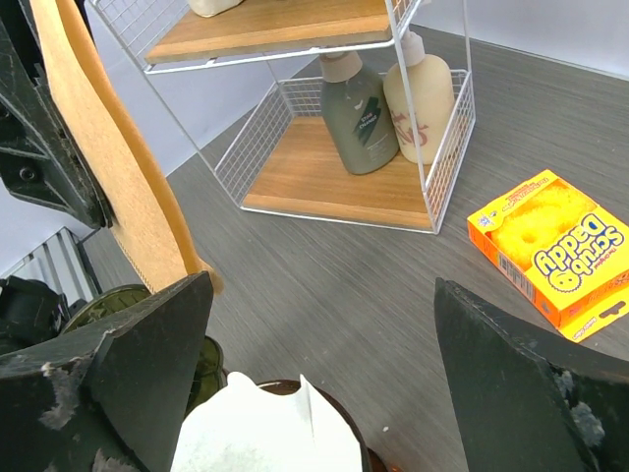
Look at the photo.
**Which way, closer to the camera or farther from it, must the brown coffee filter near 122,187 be carried to arrive at the orange sponge box near 564,245?**
farther

**If the brown coffee filter near 122,187 were picked up and set down at the white filter near 264,432, which way would it have moved across the image: left or right?**
right

**Horizontally in the photo, is the path from the white filter near 264,432 to the orange sponge box near 564,245 to the right or to the left?**
right

**Imagine the robot picked up the white filter near 264,432 and placed it at the orange sponge box near 564,245. Would it have moved the object closer to the camera or farther from the camera?**
farther

**Vertical direction only, in the image: which way is the white filter near 264,432 from the orange sponge box near 564,245, up or down?**
down

**With respect to the white filter near 264,432, does the brown coffee filter near 122,187 appear down or up in the frame?**
up

